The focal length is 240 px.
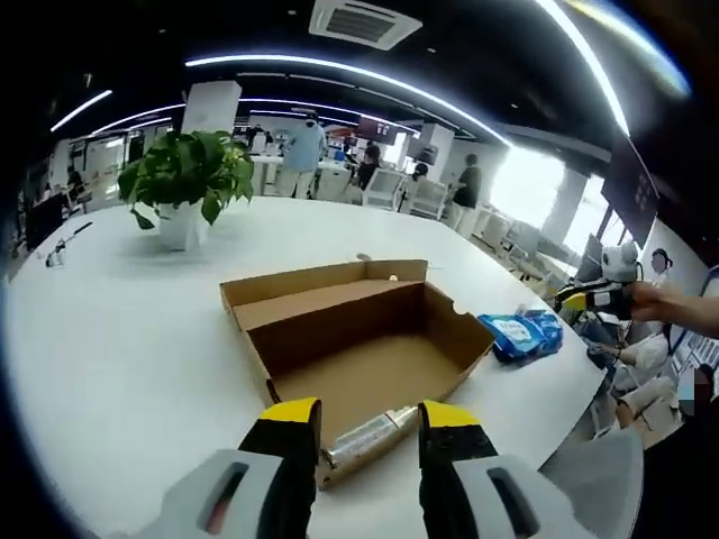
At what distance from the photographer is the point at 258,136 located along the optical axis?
11.586ft

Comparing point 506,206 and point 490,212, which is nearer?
point 490,212

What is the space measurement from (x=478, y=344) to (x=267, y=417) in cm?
32.0

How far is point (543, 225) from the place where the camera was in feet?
11.156

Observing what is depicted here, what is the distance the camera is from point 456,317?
34.7 centimetres

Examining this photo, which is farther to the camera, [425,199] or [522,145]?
[522,145]

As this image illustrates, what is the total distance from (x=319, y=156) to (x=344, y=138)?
142.90 inches

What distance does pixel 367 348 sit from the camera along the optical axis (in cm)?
34.7

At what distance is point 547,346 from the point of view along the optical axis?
1.408ft

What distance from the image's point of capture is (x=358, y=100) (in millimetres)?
4061

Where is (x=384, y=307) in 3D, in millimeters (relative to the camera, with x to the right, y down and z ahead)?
(22, 22, 344)

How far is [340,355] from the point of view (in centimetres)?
32.2

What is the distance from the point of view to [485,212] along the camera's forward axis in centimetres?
365.6

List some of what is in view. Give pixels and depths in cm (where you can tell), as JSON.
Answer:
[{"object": "shoe box", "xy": [357, 338], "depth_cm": 34.4}, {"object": "potted plant", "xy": [187, 185], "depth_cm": 32.5}, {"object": "white table", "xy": [124, 338]}, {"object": "blue wipes pack", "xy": [519, 335], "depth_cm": 40.4}]

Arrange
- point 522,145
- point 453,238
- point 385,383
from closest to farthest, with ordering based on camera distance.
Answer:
point 385,383 → point 453,238 → point 522,145

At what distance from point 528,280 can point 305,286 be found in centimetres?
289.9

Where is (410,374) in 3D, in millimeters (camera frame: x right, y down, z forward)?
(58, 118, 323)

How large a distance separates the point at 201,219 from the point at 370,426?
0.548 metres
